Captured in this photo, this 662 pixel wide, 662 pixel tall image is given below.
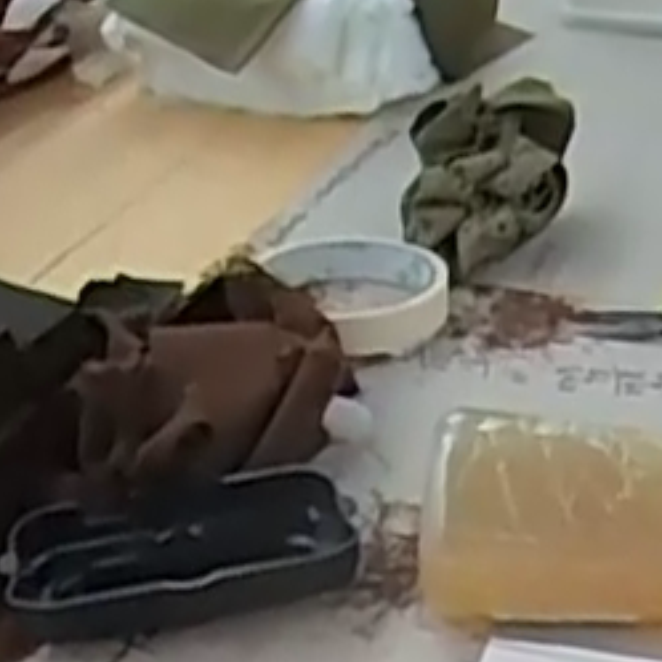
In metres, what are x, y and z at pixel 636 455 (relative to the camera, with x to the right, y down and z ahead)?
(0.095, 0.039, 0.496)

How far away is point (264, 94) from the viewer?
911 millimetres

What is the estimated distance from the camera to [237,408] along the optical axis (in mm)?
607

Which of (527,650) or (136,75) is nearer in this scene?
(527,650)

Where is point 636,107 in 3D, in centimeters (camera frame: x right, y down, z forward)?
(21.6, -15.7, 111.0)

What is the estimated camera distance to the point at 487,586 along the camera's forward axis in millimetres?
504

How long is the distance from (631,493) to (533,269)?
0.816 ft

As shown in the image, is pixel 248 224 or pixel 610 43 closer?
pixel 248 224

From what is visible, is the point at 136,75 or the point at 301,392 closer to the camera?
the point at 301,392

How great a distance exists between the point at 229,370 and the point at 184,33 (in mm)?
344

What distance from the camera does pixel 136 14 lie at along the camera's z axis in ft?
3.032

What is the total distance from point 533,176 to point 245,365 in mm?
187

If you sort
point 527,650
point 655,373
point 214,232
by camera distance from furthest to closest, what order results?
point 214,232
point 655,373
point 527,650

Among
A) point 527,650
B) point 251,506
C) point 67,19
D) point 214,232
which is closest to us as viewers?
point 527,650

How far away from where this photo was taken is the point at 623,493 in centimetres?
49.1

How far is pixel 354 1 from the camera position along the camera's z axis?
0.883m

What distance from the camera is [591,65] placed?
108.9 cm

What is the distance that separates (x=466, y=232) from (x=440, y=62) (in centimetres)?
26.5

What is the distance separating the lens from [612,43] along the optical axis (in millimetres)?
1061

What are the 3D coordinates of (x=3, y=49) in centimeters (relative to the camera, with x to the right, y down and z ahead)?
(-19.0, -16.5, 94.1)

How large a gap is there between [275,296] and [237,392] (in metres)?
0.055

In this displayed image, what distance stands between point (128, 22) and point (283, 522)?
45.2 cm

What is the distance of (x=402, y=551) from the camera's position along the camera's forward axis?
21.98 inches
